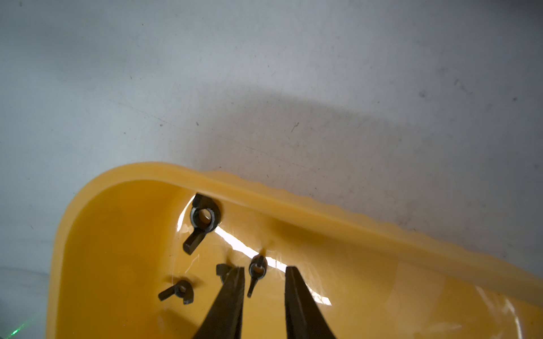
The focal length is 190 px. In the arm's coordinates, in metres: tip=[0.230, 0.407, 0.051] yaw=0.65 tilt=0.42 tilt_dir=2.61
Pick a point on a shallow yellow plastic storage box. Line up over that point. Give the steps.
Shallow yellow plastic storage box: pixel (394, 284)
Where the gripper would land: (275, 248)
Error right in the image ≈ 0.073 m
Error up in the image ≈ -0.016 m
Image right, in the arm's axes = (cos(yaw), sin(yaw)) = (cos(0.65), sin(0.65)) = (0.796, 0.605)
Image up, in the arm's axes = (-sin(yaw), cos(yaw)) = (-0.605, 0.796)
Move = error right × image right + error up × image up = 0.073 × (0.796, 0.605) + (-0.016) × (-0.605, 0.796) = (0.068, 0.031) m
New position = tip + move = (0.230, 0.407) + (0.068, 0.031) = (0.298, 0.438) m
Length of the move = √(0.068² + 0.031²) = 0.075 m
Lined up before the move (within 0.02 m)? 0.075 ≥ 0.02, so no
